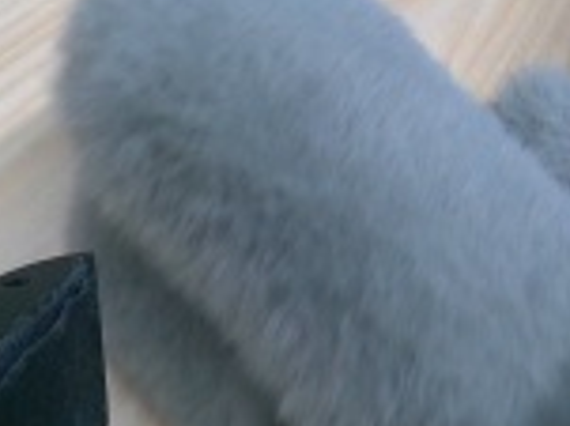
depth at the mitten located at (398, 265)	5.3 in
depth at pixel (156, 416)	6.9 in
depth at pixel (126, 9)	6.5 in
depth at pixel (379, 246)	5.4 in
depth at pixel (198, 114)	6.0 in
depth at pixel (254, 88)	6.0 in
